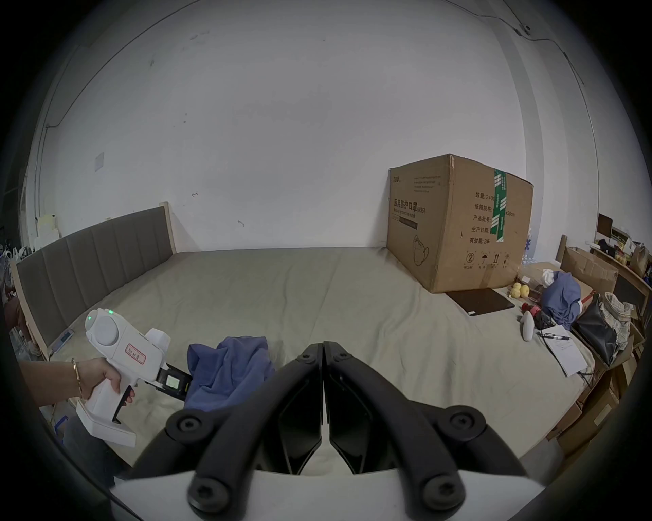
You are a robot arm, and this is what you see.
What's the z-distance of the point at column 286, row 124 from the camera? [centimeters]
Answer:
Approximately 91.8 centimeters.
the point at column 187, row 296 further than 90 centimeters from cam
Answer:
Nope.
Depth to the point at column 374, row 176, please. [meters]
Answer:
1.045 meters, roughly.
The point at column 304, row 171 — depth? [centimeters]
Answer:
The point at column 304, row 171 sits about 102.7 centimeters away.
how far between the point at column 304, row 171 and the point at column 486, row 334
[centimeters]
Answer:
The distance is about 111.6 centimeters.
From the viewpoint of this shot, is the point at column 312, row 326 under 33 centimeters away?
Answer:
Nope.
